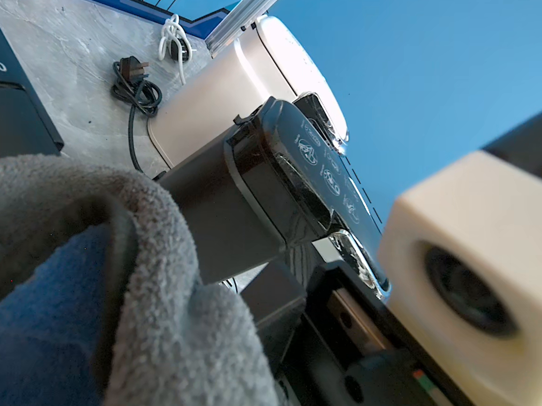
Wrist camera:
Operator: Q: distance between the spot at pixel x=184, y=4 and the black coffee machine at x=228, y=196?
Robot: Around 575 mm
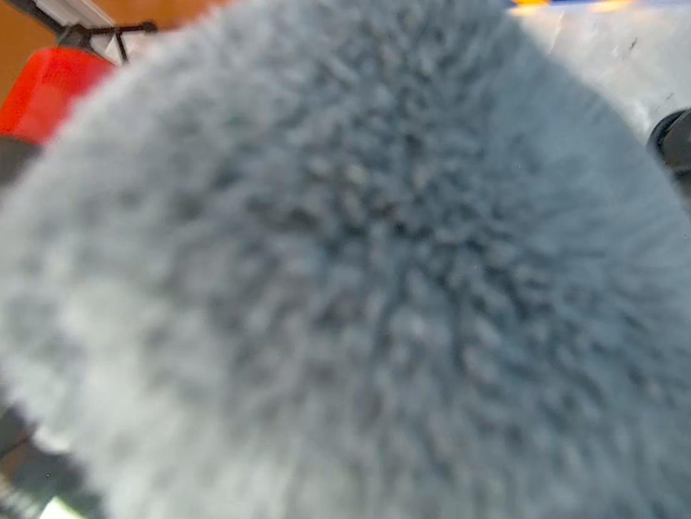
Operator: Q: distance between the spot at pixel x=689, y=3 and the spot at pixel x=668, y=15?
Robot: Around 18 mm
